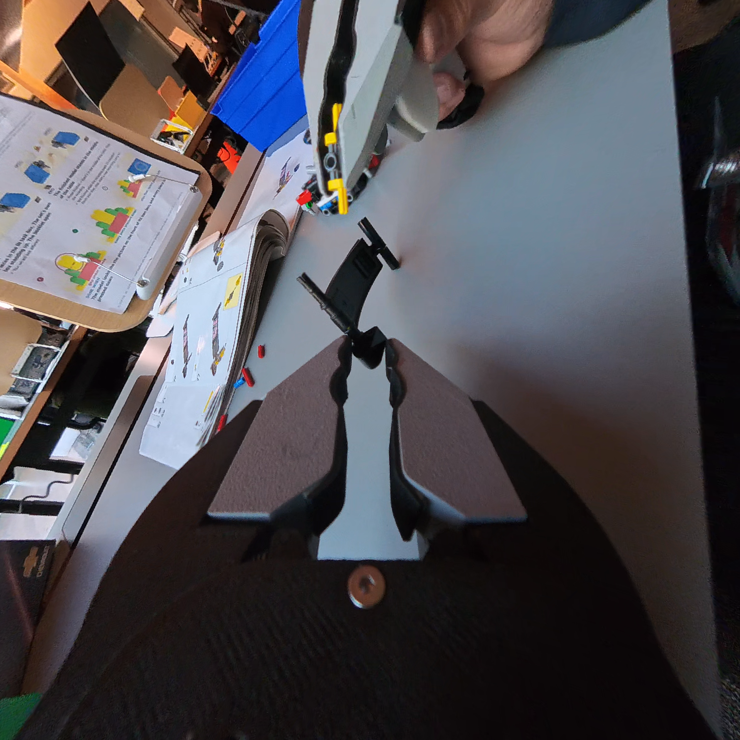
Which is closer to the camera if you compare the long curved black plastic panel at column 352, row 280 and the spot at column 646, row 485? spot at column 646, row 485
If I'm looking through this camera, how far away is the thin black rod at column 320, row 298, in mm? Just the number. 141
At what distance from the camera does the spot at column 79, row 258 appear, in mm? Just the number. 428
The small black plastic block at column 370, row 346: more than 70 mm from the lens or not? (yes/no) Yes.
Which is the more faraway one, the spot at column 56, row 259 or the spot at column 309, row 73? spot at column 56, row 259
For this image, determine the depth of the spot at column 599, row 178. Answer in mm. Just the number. 156
